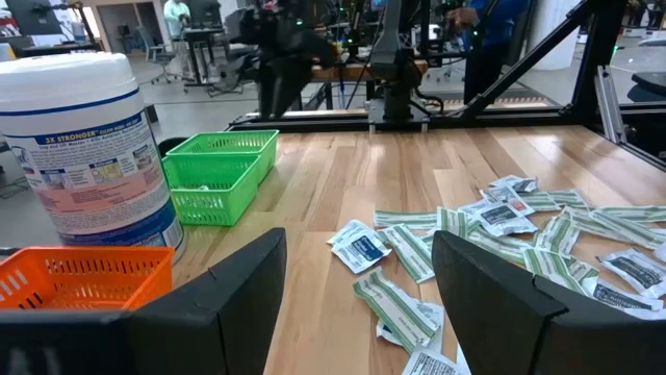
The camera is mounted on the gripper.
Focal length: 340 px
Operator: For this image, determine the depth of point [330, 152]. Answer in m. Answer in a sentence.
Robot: Point [330, 152] sits 0.647 m from the camera.
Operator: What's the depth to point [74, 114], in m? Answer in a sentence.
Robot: The estimated depth of point [74, 114] from the camera is 0.263 m.
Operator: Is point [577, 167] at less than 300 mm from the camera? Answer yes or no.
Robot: no
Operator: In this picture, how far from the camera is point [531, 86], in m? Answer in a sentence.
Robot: Seen from the camera, point [531, 86] lies at a depth of 4.012 m.
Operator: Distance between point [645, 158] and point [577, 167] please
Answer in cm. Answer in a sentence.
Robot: The 3D distance between point [645, 158] and point [577, 167] comes to 11.3 cm.
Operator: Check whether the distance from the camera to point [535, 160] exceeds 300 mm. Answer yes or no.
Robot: yes
